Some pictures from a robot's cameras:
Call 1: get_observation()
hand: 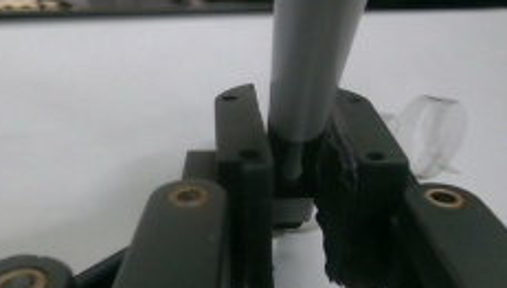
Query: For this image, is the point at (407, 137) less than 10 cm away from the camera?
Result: no
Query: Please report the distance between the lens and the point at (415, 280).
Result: That's 7.7 cm.
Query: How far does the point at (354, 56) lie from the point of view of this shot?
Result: The depth is 16.7 cm.
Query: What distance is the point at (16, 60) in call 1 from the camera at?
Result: Roughly 10.7 cm from the viewpoint.
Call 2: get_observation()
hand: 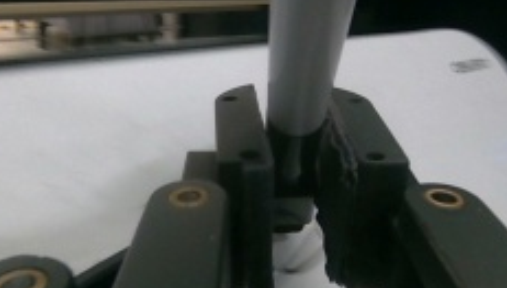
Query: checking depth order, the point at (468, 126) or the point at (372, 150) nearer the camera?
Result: The point at (372, 150) is closer.
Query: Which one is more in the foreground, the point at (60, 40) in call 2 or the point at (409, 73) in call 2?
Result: The nearer one is the point at (409, 73) in call 2.
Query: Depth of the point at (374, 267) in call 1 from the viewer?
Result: Close to 8.9 cm.
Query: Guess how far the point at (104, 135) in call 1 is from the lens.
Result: 10.9 cm or so.
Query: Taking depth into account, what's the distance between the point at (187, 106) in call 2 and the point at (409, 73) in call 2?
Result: About 9.8 cm, straight-line.
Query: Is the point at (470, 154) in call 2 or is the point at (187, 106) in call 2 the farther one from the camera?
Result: The point at (470, 154) in call 2 is further.
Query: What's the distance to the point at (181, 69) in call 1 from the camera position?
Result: The point at (181, 69) in call 1 sits about 12.8 cm away.
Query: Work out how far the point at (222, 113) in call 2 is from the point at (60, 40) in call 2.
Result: Around 319.4 cm.
